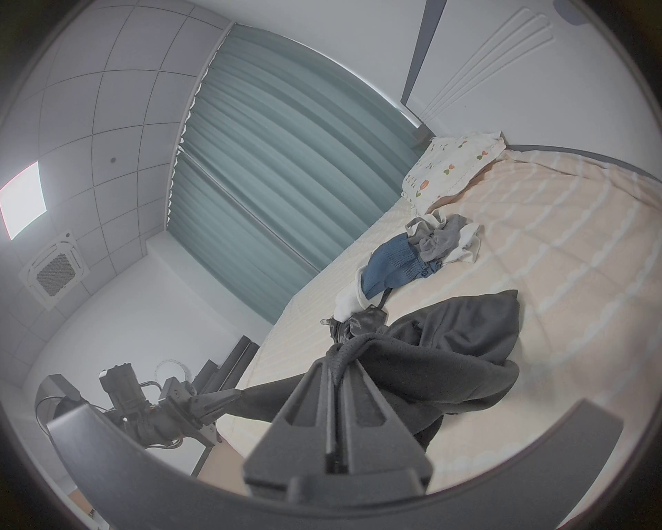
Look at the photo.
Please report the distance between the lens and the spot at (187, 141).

1.596 m

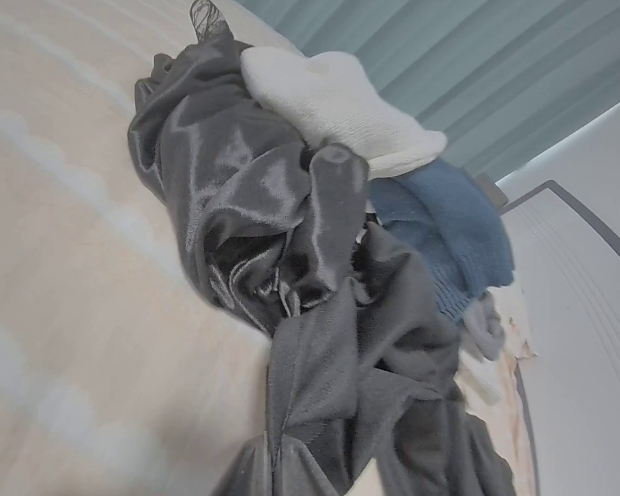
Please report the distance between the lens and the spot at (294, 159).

0.133 m

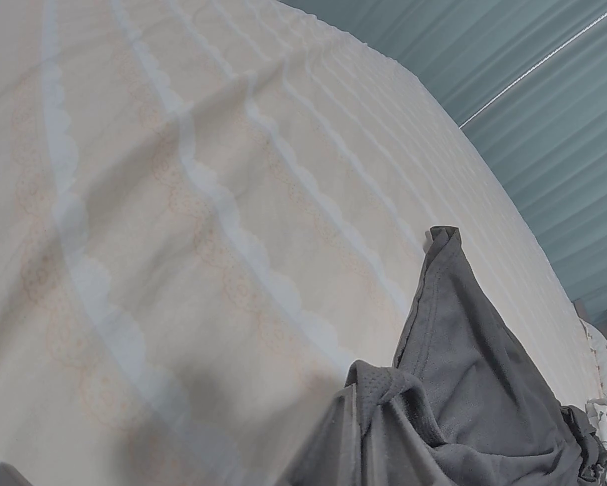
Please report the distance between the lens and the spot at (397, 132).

0.377 m

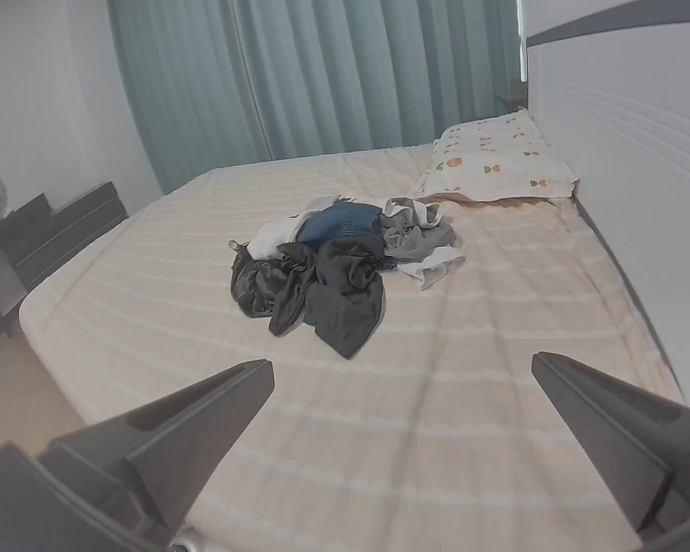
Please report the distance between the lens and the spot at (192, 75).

1.766 m

